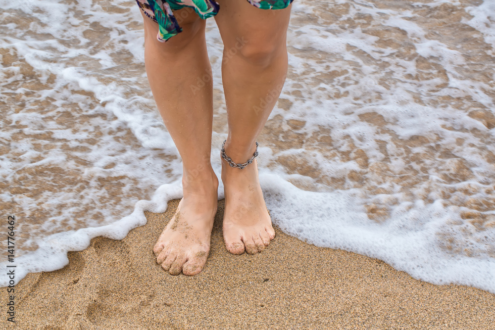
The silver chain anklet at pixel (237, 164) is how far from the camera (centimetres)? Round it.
about 104 cm
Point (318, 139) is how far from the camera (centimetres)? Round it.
about 143 cm
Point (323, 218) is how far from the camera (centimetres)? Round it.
about 116 cm
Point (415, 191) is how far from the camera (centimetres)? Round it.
about 123 cm
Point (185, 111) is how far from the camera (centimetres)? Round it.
about 94 cm
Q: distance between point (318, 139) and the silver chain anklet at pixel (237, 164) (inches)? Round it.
about 18 in
